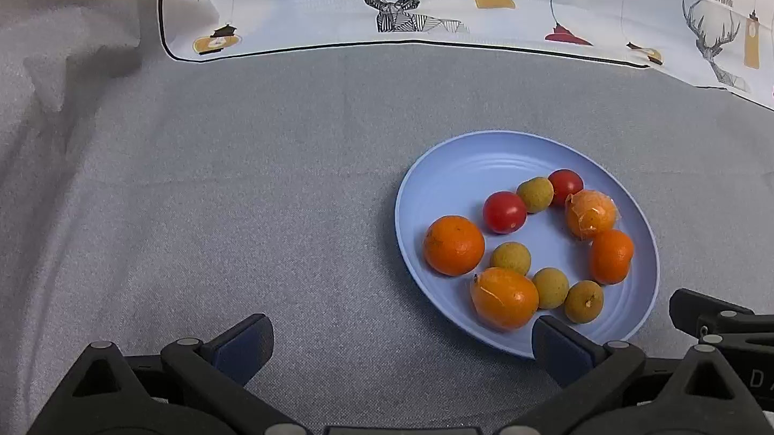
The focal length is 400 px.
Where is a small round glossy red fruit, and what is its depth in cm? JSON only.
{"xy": [503, 210], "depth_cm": 27.3}
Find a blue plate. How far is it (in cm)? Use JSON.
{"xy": [453, 179], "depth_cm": 31.0}
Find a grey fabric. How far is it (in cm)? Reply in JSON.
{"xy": [161, 199], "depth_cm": 27.8}
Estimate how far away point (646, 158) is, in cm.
36.4
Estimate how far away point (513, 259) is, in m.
0.25
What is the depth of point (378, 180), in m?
0.31
